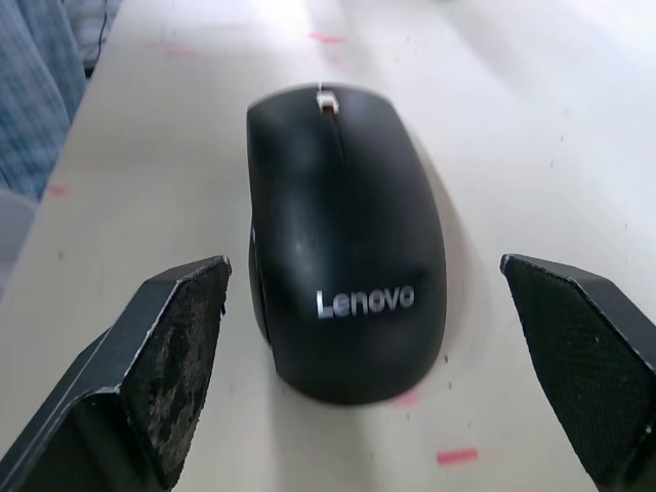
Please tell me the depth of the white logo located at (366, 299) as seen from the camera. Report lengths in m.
About 0.113 meters.
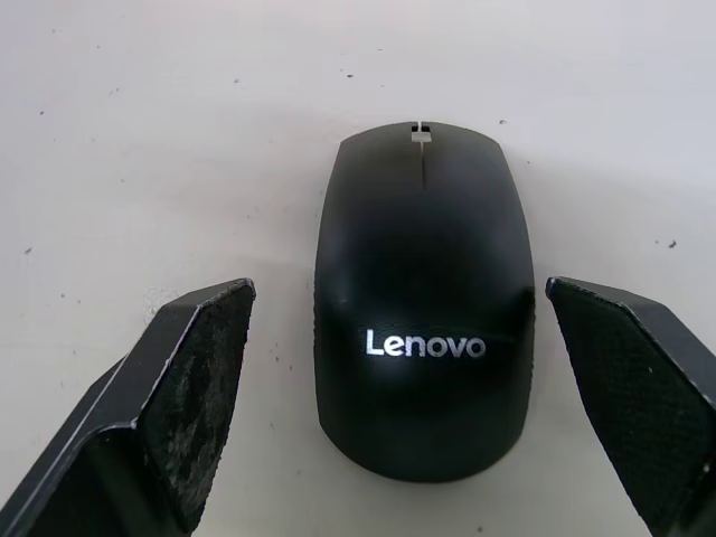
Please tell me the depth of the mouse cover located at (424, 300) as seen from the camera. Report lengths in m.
About 0.098 meters.
